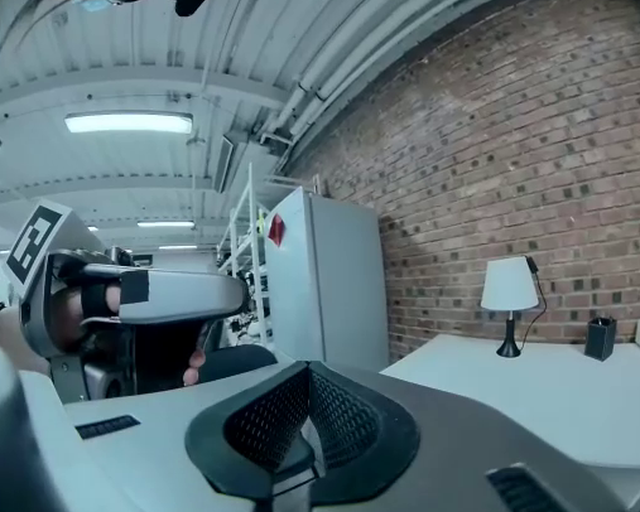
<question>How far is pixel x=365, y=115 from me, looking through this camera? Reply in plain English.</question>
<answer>Pixel x=365, y=115 appears at a camera distance of 124 centimeters.</answer>
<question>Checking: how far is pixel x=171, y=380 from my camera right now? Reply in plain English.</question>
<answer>In this image, the depth of pixel x=171, y=380 is roughly 10 centimeters.</answer>
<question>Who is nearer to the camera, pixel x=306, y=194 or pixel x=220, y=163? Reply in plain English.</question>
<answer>For pixel x=306, y=194 versus pixel x=220, y=163, closer to the camera is pixel x=306, y=194.</answer>
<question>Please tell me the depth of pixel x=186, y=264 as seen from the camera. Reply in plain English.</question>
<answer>Pixel x=186, y=264 sits 418 centimeters from the camera.</answer>
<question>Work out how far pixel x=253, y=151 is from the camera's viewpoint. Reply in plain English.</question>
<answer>Along the camera's viewing axis, pixel x=253, y=151 is 195 centimeters out.</answer>
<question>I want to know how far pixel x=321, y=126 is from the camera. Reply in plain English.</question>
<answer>The camera is separated from pixel x=321, y=126 by 170 centimeters.</answer>
